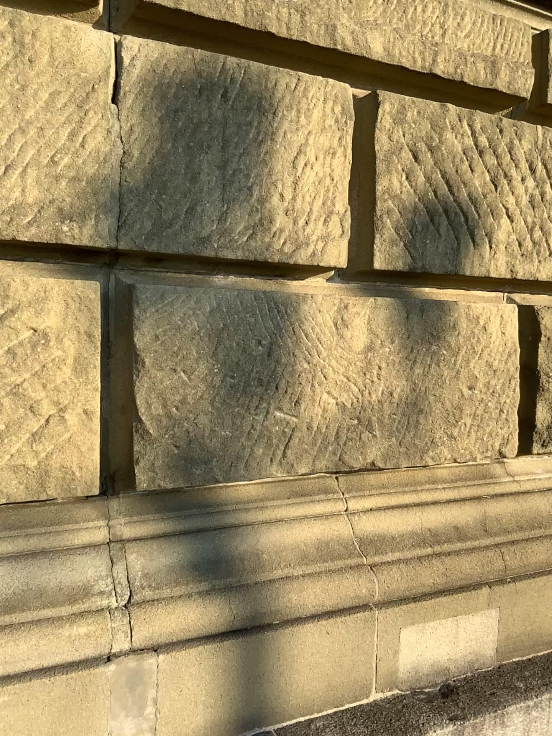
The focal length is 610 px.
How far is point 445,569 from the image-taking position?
1571 millimetres

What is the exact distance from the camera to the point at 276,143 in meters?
1.41

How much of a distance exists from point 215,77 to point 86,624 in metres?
1.16

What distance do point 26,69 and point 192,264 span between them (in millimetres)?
498

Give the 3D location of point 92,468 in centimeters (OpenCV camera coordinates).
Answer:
(-39, 23, 132)

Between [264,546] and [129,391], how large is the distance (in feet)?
1.60

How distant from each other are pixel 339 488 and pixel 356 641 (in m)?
0.37

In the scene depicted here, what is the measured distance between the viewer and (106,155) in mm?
1238

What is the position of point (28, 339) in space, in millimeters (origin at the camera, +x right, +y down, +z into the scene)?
(-476, -40, 1186)

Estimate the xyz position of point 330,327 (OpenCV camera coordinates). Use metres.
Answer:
(0.14, -0.08, 1.50)

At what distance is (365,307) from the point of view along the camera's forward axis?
1.55 m

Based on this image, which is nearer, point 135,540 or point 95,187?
point 95,187

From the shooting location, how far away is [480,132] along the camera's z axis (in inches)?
65.4

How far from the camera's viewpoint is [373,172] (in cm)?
153

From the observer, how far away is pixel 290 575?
1.40 meters

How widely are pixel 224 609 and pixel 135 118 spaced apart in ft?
3.43

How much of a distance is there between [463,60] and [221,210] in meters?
0.81

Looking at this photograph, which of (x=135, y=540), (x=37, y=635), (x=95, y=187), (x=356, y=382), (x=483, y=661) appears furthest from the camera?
(x=483, y=661)

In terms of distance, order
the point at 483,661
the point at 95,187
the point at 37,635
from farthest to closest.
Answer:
1. the point at 483,661
2. the point at 95,187
3. the point at 37,635

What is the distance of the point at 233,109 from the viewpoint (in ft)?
4.44

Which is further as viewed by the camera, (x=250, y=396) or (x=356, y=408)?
(x=356, y=408)

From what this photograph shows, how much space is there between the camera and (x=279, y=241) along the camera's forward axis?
1.41 meters

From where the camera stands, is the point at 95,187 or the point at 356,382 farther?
the point at 356,382
